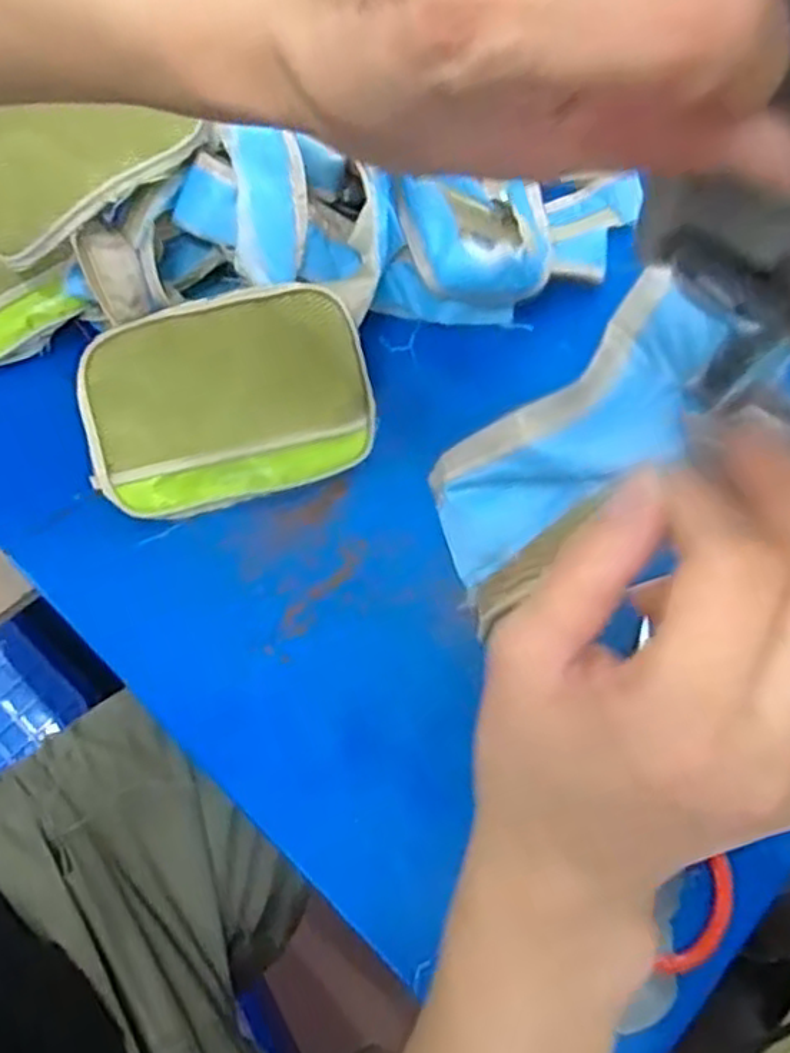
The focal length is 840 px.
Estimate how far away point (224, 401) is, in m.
0.575
